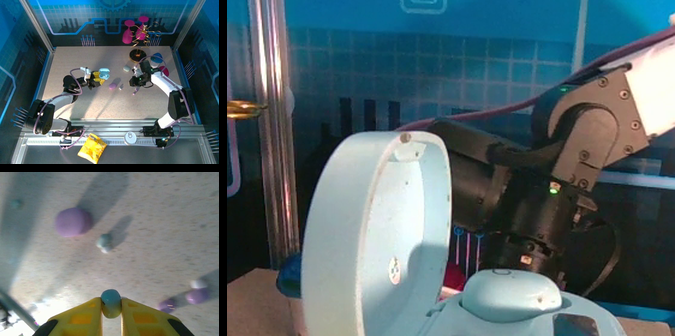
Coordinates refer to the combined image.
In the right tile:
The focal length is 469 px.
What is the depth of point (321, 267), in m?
0.061
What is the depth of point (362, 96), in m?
0.768
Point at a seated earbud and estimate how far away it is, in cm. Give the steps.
Location: (511, 295)
Opposite edges: (462, 295), (561, 295)
Apparent size = 561 - 462 = 99 px
True size ~ 2.0 cm
Depth = focal length * true size / apparent size = 469 * 2.0 / 99 = 9.5 cm
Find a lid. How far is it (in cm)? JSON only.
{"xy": [373, 256], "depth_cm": 8.2}
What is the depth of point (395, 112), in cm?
76.6
